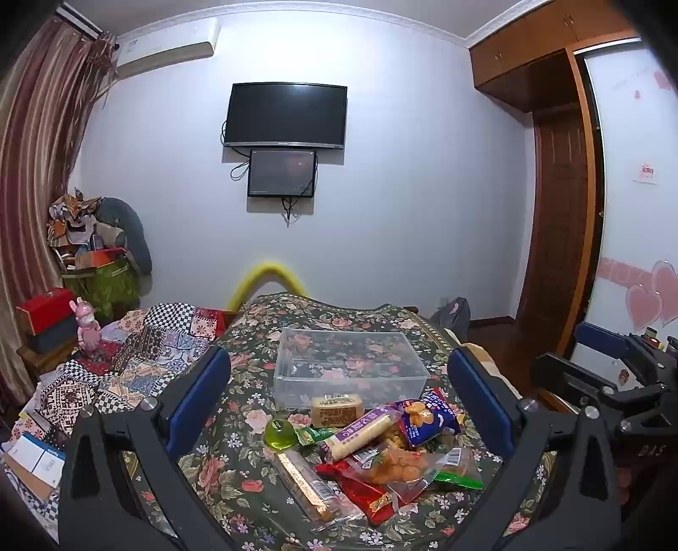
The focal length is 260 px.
* **the round green jelly cup seen at (280, 432) distance from viewpoint:** 307 mm.
* **Euclidean distance the round green jelly cup seen at (280, 432) to the long white-and-purple wrapped bar seen at (360, 432):** 113 mm.
* **the spot at (354, 132) depth (from camera):** 1471 mm.
* **the floral-patterned green bedspread seen at (237, 479) z-depth:** 233 mm.
* **farther one between the red foil packet seen at (365, 492) and the spot at (271, 166):** The spot at (271, 166).
* **further back: the blue-and-purple crinkled chip bag seen at (428, 416) or the spot at (349, 151):** The spot at (349, 151).
* **proximity winner the long white-and-purple wrapped bar seen at (360, 432) vs the spot at (419, 243):** The long white-and-purple wrapped bar seen at (360, 432).
* **measured distance the floral-patterned green bedspread seen at (237, 479) to the red foil packet seen at (365, 492):** 158 mm.
